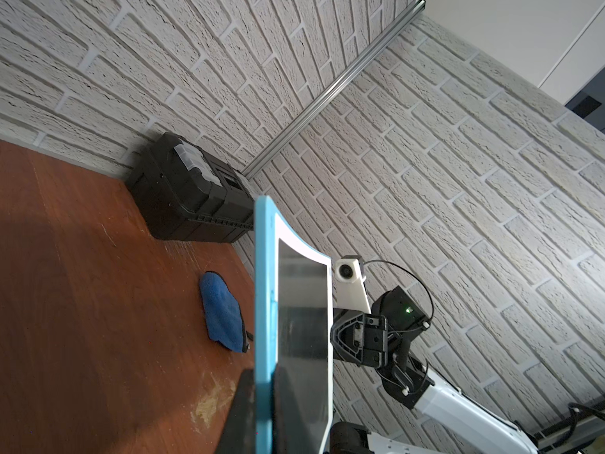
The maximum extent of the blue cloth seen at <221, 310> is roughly 7 in.
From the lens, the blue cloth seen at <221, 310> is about 22 in away.
